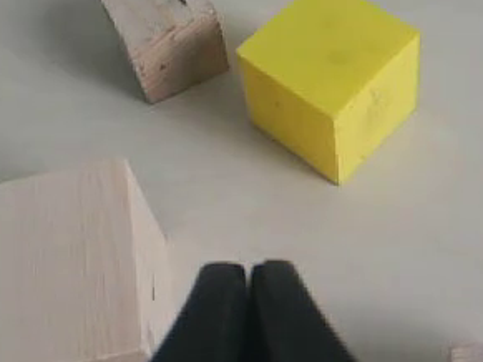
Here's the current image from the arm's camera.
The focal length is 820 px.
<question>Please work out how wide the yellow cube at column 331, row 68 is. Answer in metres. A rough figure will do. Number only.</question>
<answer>0.08</answer>
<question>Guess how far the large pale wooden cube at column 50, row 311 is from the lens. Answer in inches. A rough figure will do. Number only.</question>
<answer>12</answer>
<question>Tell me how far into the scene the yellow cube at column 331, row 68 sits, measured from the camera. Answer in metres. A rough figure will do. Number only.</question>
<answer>0.36</answer>
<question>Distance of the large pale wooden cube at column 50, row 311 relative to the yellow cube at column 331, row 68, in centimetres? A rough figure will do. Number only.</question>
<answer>16</answer>
